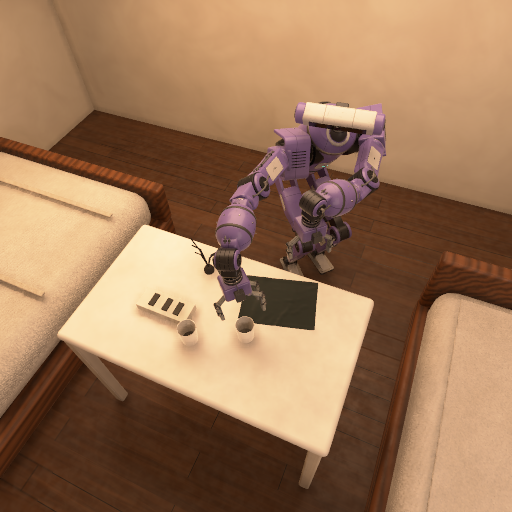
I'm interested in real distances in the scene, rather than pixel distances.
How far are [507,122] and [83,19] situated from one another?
302.1 cm

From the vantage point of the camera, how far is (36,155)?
2.65m

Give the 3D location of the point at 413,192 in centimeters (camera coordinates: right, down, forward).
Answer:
(115.5, -46.6, 302.3)

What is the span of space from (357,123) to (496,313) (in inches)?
42.67

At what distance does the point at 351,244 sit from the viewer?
2750 mm

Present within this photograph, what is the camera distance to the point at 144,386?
2212mm

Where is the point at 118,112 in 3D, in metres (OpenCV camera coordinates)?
(-1.239, -1.293, 3.713)

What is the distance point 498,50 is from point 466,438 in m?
1.93

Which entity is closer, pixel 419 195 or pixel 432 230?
pixel 432 230

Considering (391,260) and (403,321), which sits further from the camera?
(391,260)

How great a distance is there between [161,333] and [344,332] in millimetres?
696

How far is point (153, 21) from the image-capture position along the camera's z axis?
9.409 ft

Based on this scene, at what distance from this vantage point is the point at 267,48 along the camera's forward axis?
8.774 feet

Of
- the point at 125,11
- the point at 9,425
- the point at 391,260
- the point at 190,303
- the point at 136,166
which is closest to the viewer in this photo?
the point at 190,303

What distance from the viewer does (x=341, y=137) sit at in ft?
5.44

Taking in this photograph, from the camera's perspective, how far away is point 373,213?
9.553 ft

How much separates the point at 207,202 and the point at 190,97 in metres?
0.89

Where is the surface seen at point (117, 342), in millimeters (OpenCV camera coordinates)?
(-525, 328, 1562)

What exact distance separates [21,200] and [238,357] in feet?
5.64

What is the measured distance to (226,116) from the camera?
323.9 centimetres

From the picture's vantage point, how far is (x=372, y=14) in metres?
2.27

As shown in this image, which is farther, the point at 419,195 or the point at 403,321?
the point at 419,195

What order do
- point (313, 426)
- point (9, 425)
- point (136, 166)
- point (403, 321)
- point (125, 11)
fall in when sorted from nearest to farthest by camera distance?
point (313, 426), point (9, 425), point (403, 321), point (125, 11), point (136, 166)
